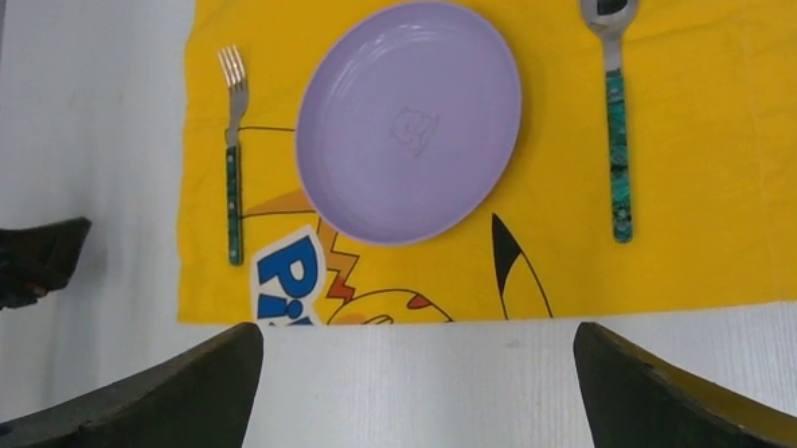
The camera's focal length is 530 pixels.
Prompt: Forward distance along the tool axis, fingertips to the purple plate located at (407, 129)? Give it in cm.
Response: 28.3 cm from the fingertips.

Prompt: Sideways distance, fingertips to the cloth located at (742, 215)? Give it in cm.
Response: Roughly 20.2 cm right for the cloth located at (742, 215).

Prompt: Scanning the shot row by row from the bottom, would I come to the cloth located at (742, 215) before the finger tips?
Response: No.

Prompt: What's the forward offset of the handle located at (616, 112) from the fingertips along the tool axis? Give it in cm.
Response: Around 23.4 cm to go.

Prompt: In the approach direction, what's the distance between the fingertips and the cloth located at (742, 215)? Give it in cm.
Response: Approx. 15.4 cm.

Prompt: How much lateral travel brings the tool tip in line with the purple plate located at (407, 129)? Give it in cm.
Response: Best guess: 1.4 cm left.

